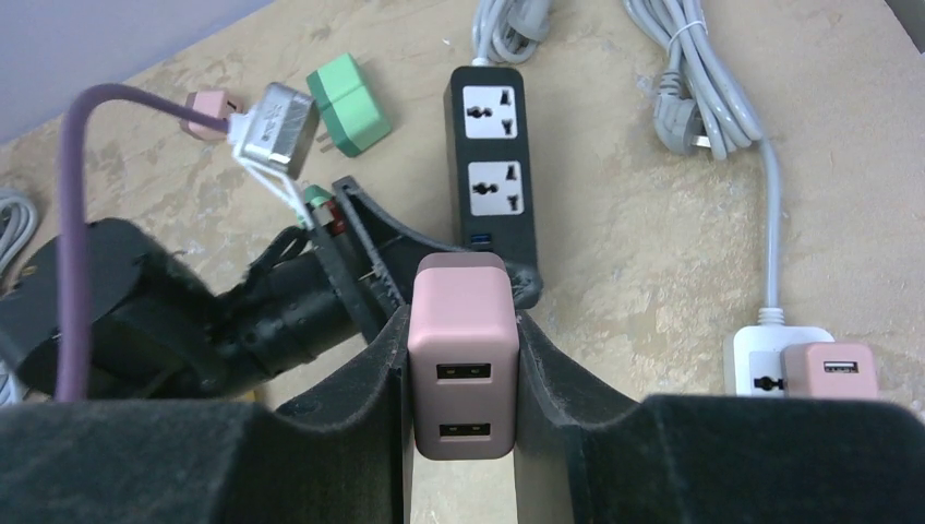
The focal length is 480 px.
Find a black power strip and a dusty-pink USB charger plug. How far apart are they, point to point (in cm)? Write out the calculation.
Black power strip: at (483, 98), depth ≈ 30.2 cm
Dusty-pink USB charger plug: at (464, 343), depth ≈ 10.5 cm
Offset across the image ≈ 12.6 cm
Depth offset = 30.2 - 10.5 = 19.7 cm
Total distance = sqrt(offset across the image^2 + depth offset^2) = sqrt(12.6^2 + 19.7^2) = 23.4 cm
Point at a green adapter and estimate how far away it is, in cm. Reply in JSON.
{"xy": [355, 119], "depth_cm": 38.1}
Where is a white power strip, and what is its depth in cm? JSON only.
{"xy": [753, 348], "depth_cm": 25.5}
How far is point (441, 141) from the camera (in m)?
0.382
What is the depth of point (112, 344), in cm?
18.6
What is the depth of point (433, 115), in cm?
39.1
